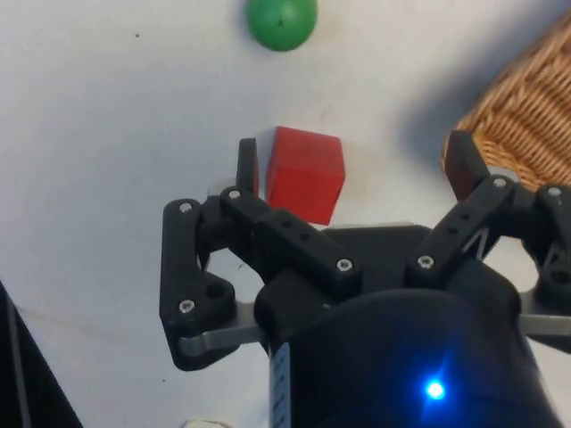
Checking: how far is the red cube from my camera right now? Answer in a sentence. Answer: Relative to the camera, the red cube sits at a depth of 14.7 inches.
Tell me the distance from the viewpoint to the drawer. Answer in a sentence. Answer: I can't spot any drawer.
whether point (426, 34) is farther from the viewer than point (109, 241) Answer: Nope
Point (144, 289) vs point (451, 119): is the first one nearer the camera? Answer: Nope
